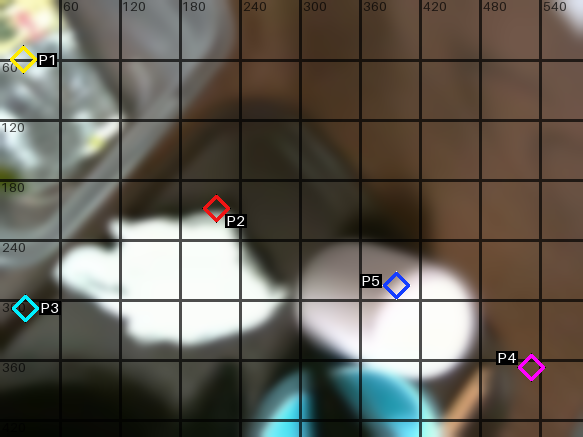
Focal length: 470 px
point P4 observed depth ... 37.0 centimetres.
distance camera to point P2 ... 27.8 centimetres.
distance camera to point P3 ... 23.9 centimetres.
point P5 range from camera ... 23.1 centimetres.
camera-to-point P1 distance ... 23.3 centimetres.
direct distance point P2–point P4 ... 27.8 centimetres.
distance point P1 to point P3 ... 13.1 centimetres.
